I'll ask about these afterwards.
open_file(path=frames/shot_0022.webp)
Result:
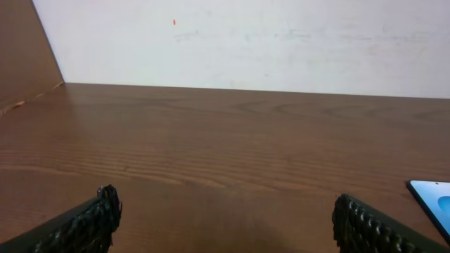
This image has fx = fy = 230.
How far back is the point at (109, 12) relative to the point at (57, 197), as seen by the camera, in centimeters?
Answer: 25.1
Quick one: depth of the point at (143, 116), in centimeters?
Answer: 49.5
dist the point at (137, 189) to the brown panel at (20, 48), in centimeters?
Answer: 52.1
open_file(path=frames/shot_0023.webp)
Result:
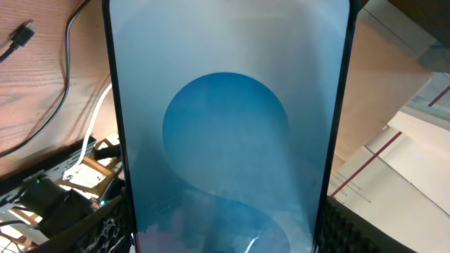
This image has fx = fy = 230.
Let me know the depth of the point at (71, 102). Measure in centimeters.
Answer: 45.5
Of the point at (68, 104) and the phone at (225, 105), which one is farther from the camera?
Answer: point at (68, 104)
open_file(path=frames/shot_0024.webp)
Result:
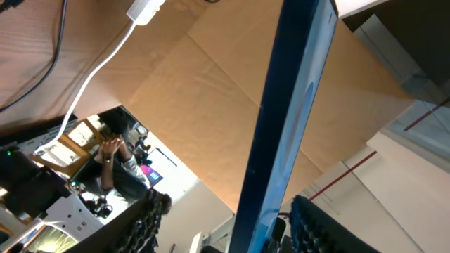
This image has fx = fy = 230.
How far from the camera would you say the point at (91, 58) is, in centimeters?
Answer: 47.7
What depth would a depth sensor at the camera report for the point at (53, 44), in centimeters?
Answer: 35.7
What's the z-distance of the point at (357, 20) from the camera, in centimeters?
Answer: 83.3
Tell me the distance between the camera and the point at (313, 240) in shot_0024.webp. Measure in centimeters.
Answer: 7.2
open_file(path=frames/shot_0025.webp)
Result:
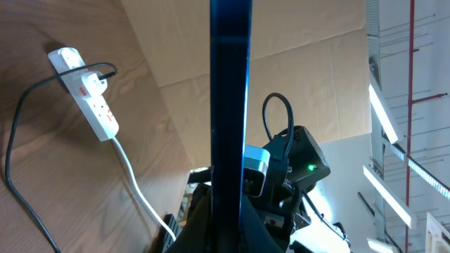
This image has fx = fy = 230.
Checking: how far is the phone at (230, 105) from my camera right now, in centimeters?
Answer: 5.9
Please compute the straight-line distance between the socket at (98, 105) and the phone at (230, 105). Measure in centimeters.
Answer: 53.0
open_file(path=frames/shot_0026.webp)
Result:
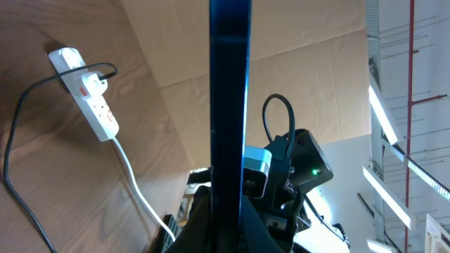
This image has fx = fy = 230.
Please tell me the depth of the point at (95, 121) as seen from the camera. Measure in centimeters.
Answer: 49.2
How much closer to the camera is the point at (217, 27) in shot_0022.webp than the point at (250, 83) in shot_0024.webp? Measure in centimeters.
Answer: 33.9
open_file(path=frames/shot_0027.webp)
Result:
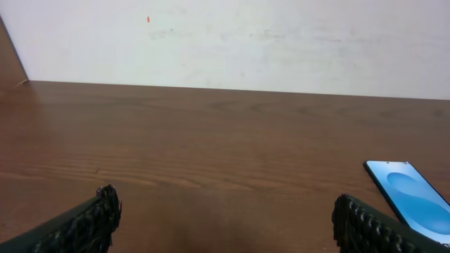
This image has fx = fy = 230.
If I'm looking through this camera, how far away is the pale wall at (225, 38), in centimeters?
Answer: 55.3
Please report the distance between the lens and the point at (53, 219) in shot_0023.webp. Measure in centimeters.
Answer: 44.0
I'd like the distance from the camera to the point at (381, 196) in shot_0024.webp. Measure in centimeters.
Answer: 260.4
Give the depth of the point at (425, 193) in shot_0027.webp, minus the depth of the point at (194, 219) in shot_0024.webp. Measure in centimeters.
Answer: -369.5
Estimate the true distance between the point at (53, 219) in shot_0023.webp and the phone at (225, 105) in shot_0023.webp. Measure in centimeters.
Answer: 52.9
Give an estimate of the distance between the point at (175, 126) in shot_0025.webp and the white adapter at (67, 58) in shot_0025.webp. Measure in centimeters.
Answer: 57.0
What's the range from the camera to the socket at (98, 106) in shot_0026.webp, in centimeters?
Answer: 50.4
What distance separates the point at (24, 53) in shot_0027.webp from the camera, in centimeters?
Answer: 59.6
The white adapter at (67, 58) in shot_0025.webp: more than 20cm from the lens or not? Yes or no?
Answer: yes
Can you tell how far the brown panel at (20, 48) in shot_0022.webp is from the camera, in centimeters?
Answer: 55.0
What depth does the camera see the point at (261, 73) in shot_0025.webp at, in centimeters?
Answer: 84.8
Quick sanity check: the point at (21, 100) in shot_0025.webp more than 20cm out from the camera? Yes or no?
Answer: yes
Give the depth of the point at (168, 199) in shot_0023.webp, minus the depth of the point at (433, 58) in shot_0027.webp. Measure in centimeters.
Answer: -47.1
